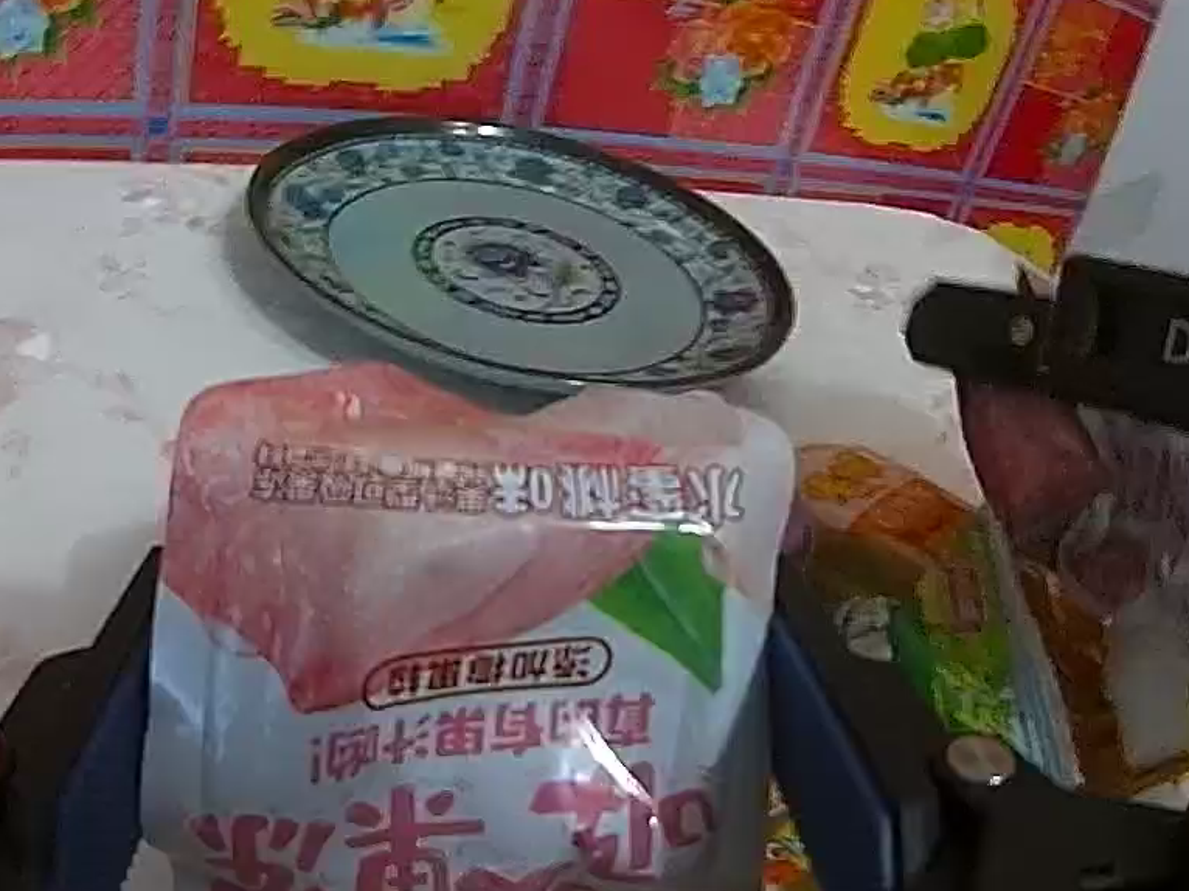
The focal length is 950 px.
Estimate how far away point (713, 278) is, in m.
0.317
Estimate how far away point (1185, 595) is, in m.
0.132
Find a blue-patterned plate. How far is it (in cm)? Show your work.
Position in the image: (516, 256)
Opposite edges: (249, 189), (792, 325)
Span in pixels = sqrt((792 - 249)^2 + (325 - 189)^2) = 560 px
Physical span: about 17.2 cm
Distance = focal length * physical span / span in pixels = 950 * 17.2 / 560 = 29.2 cm
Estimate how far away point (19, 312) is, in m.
0.237
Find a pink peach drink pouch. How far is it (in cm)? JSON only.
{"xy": [455, 747], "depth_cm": 9.3}
